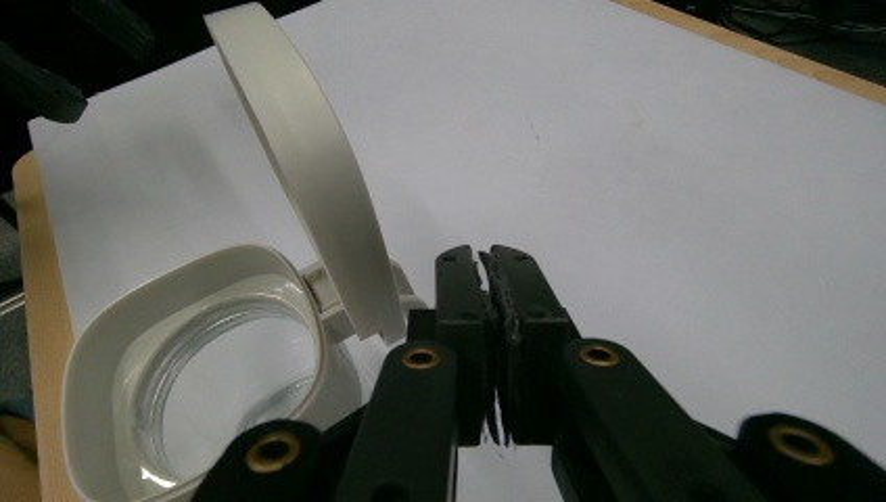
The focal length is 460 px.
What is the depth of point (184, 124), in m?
0.39
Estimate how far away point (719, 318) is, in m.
0.24
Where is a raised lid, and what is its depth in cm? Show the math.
Position in the image: (304, 176)
Edge pixels: (284, 185), (352, 152)
Span in pixels = sqrt((352 - 284)^2 + (185 - 152)^2) = 76 px
True span ≈ 1.7 cm
Distance = focal length * true span / span in pixels = 460 * 1.7 / 76 = 10.3 cm
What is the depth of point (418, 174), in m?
0.32
